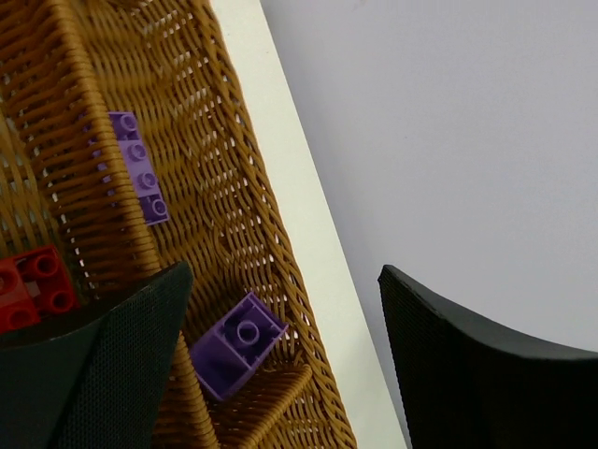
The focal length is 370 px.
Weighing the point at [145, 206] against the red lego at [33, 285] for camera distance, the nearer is the red lego at [33, 285].
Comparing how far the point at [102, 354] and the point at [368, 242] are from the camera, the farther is the point at [368, 242].
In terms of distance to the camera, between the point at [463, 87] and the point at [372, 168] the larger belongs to the point at [372, 168].
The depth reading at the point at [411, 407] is 110 mm.
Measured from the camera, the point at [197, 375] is 191 mm away.
